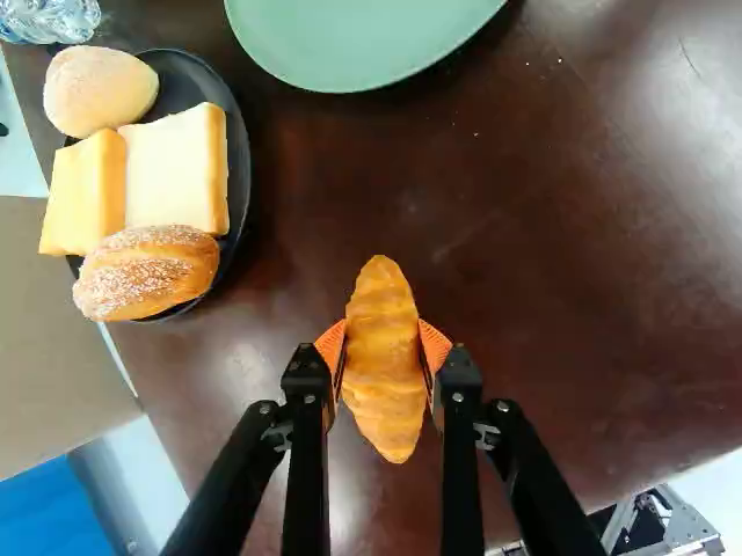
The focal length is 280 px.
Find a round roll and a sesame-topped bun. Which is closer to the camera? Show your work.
Round roll: pixel (100, 94), depth ≈ 23.0 cm
Sesame-topped bun: pixel (145, 275), depth ≈ 19.2 cm
Comparison: 19.2 < 23.0
Closer: sesame-topped bun
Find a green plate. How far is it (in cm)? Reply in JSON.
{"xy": [361, 39], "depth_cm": 20.7}
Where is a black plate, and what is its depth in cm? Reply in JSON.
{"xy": [240, 174], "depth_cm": 23.5}
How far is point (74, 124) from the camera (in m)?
0.240
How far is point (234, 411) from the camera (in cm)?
25.3
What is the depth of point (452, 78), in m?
0.196
